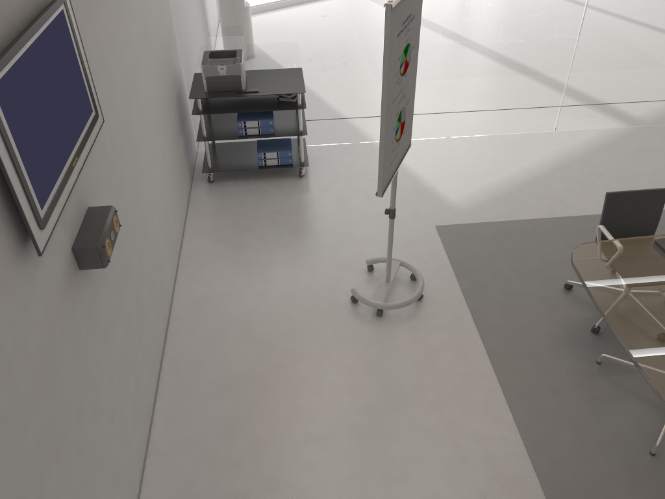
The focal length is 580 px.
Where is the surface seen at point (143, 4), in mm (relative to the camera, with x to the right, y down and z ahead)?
(-1294, -1675, 3936)

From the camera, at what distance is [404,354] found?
12.2 feet

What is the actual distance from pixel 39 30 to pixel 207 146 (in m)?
3.12

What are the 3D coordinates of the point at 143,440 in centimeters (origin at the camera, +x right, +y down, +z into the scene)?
(-104, 105, 317)

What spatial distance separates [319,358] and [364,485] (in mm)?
901

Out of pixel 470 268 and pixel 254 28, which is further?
pixel 254 28

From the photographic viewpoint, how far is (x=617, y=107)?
19.7ft

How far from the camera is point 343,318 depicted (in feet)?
13.1

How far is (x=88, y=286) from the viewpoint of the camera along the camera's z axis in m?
2.50

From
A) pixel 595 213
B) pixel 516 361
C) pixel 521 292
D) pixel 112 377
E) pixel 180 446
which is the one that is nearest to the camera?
pixel 112 377

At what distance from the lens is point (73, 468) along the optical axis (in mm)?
2195

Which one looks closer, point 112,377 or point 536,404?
point 112,377

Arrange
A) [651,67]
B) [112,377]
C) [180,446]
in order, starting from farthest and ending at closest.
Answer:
[651,67], [180,446], [112,377]

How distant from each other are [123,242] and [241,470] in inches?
54.4

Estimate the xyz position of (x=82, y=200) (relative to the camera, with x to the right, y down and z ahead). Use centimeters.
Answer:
(-109, -21, 250)

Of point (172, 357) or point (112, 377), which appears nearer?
point (112, 377)

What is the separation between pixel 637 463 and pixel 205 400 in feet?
8.04

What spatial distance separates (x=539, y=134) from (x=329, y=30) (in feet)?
8.14

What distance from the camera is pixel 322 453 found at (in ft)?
10.4

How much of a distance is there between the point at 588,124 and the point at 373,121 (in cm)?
231

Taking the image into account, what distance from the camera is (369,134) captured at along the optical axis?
5919 millimetres

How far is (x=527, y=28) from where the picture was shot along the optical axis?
17.7ft

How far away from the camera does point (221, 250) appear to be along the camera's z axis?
460 cm
